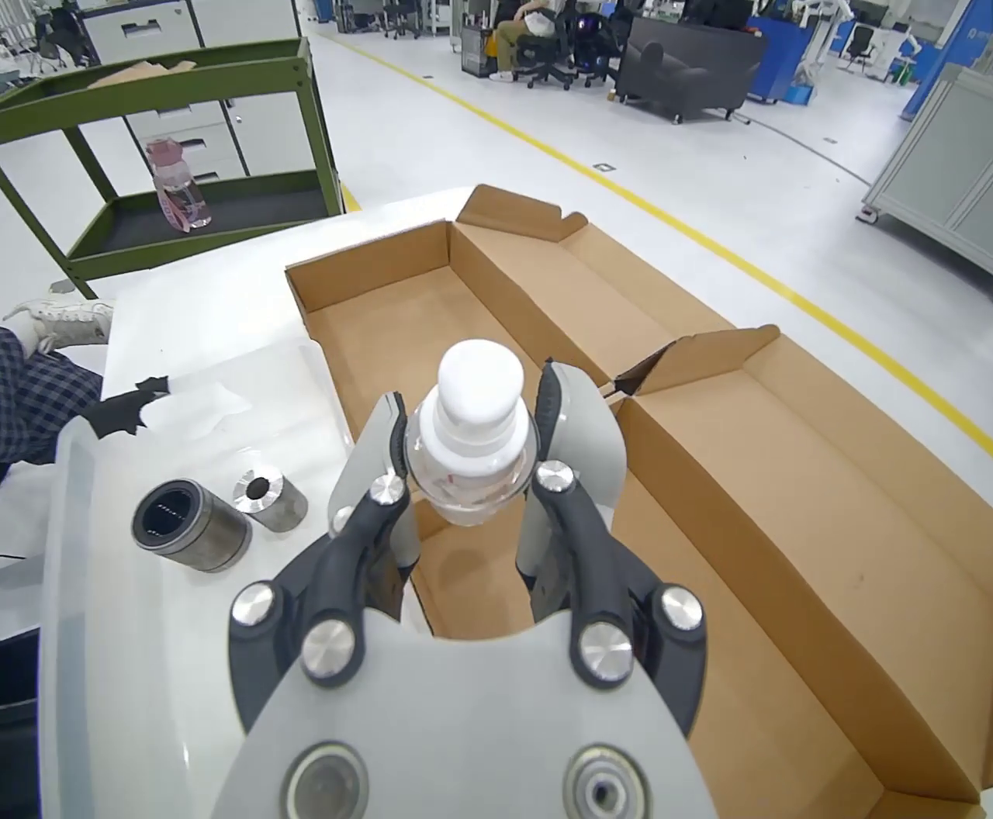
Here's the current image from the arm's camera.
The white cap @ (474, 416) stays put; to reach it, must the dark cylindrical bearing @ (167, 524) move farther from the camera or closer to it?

closer

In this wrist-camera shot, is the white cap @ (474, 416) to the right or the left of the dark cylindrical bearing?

right

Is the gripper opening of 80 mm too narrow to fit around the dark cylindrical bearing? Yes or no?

no

